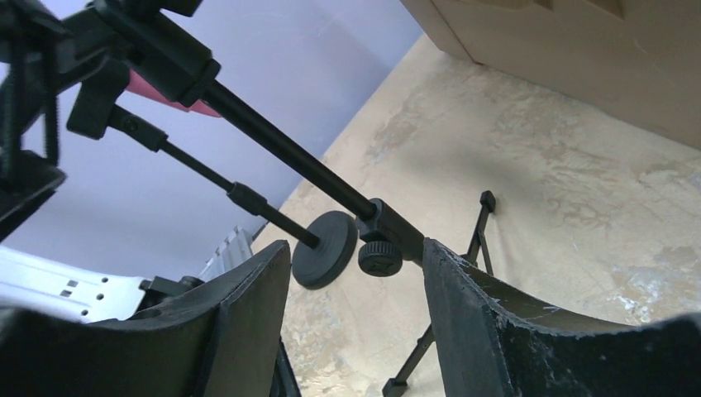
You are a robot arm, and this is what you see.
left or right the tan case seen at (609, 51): Right.
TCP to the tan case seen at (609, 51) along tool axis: 0.14 metres.
